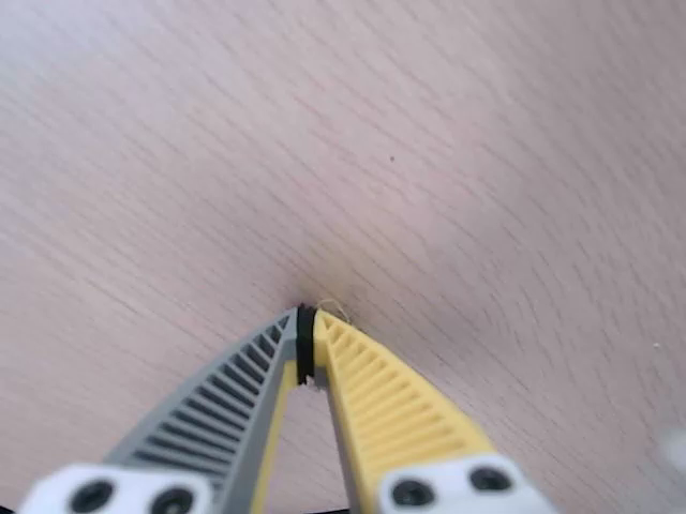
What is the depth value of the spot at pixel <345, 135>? The camera is 0.095 m from the spot at pixel <345, 135>.
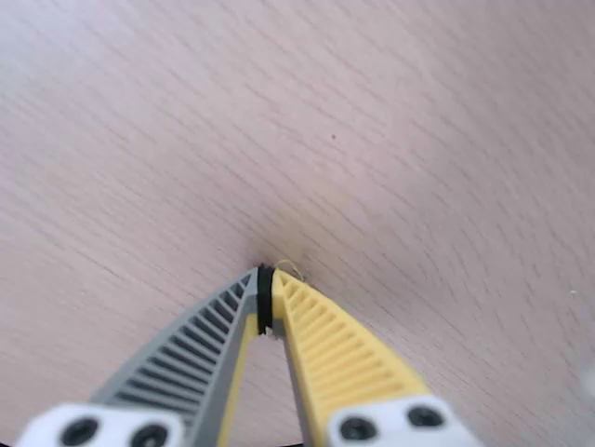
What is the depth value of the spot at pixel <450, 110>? The camera is 0.096 m from the spot at pixel <450, 110>.
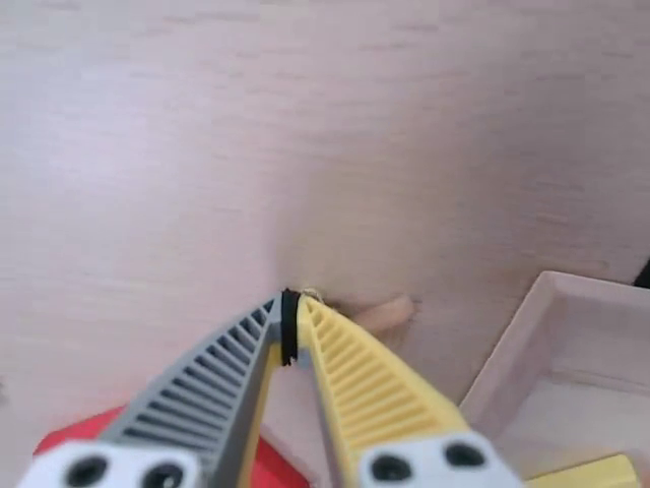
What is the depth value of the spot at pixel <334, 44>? The camera is 0.081 m from the spot at pixel <334, 44>.
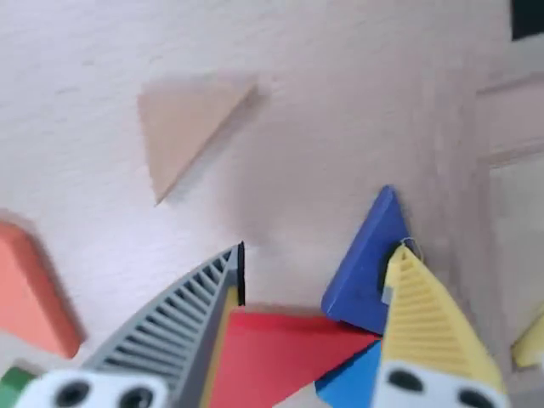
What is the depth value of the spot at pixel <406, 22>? The camera is 0.103 m from the spot at pixel <406, 22>.
